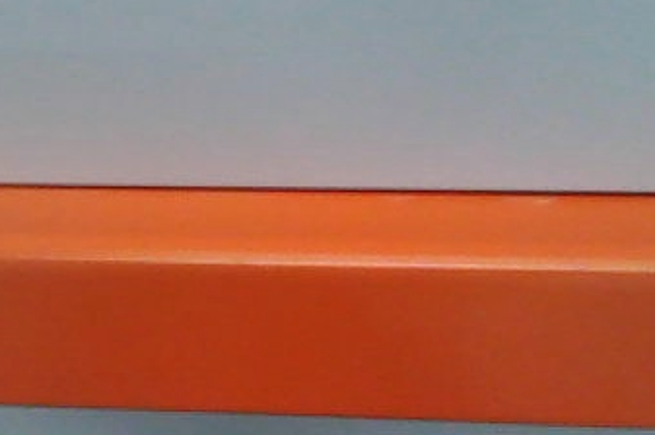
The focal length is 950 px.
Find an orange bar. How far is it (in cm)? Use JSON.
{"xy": [589, 311], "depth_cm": 12.1}
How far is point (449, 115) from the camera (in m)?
0.134
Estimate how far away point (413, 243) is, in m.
0.127
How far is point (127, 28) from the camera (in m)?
0.132
